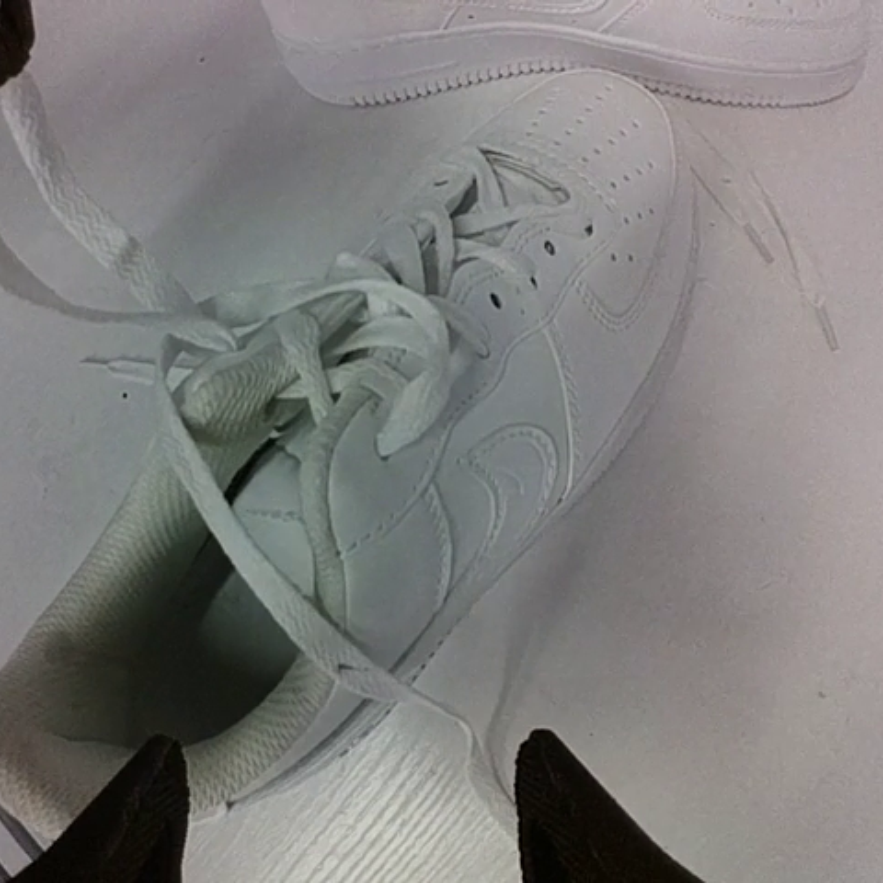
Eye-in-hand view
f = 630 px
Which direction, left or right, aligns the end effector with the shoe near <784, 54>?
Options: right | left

right

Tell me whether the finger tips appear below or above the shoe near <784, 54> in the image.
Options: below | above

below

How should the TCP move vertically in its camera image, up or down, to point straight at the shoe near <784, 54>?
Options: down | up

up

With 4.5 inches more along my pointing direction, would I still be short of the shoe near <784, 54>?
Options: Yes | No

Yes

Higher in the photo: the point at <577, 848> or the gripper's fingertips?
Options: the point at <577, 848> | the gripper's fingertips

the gripper's fingertips

